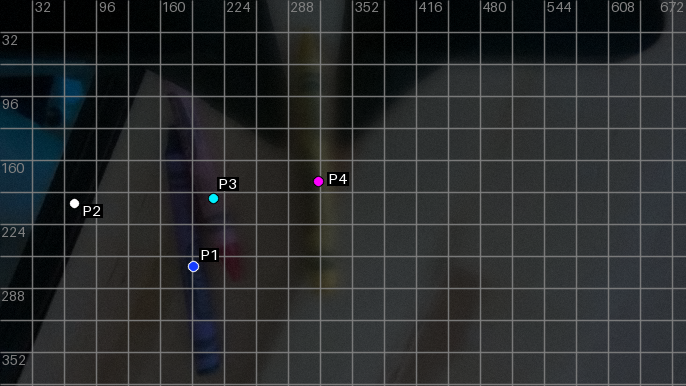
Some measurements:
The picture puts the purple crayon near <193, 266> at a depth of 125 millimeters.
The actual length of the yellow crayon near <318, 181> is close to 93 millimeters.
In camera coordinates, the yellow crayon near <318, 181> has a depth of 114 millimeters.
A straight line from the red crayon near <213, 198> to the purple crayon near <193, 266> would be 25 millimeters long.
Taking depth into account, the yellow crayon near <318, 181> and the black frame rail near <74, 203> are 108 millimeters apart.
